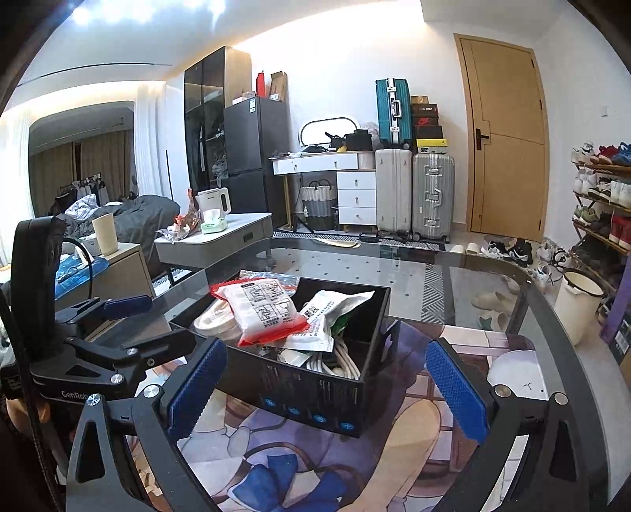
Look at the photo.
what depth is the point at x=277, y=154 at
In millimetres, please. 2090 mm
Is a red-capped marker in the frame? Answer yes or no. No
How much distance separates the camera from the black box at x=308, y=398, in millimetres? 149 mm
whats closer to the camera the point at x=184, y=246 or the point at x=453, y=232 The point at x=184, y=246
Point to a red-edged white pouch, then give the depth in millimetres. x=262, y=309, 177 mm
